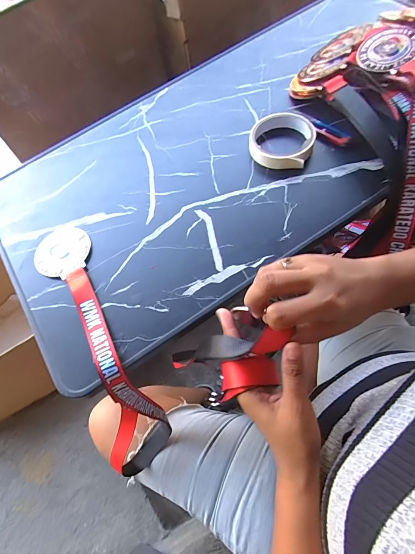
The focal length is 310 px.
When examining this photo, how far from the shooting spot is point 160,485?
466 mm

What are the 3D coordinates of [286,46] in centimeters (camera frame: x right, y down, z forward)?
(13.4, -39.2, 57.3)

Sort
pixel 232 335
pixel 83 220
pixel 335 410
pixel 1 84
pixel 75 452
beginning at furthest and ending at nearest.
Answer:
1. pixel 75 452
2. pixel 1 84
3. pixel 83 220
4. pixel 335 410
5. pixel 232 335

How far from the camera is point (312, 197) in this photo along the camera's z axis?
0.423 meters

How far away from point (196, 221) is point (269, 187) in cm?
11.0

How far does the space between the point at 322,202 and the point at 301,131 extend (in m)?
0.128

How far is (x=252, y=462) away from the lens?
1.475ft

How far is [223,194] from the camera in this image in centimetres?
43.8

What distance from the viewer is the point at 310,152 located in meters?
0.442

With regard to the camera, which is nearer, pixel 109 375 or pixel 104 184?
pixel 109 375

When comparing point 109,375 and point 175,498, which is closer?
point 109,375

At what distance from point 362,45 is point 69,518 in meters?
1.040

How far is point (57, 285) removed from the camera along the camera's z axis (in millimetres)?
398

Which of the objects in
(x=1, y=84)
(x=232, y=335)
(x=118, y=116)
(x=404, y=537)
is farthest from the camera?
(x=1, y=84)

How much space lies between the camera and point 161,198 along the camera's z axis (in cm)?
44.9

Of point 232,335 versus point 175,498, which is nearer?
point 232,335

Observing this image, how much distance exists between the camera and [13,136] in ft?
2.216

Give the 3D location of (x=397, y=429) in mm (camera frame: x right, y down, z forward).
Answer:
(137, 111, 223)

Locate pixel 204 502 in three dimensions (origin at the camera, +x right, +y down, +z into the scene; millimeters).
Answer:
(-6, 339, 450)

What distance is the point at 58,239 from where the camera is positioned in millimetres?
429

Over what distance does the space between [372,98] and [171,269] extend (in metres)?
0.355

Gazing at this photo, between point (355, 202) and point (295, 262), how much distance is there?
194 mm

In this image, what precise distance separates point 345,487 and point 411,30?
0.546m
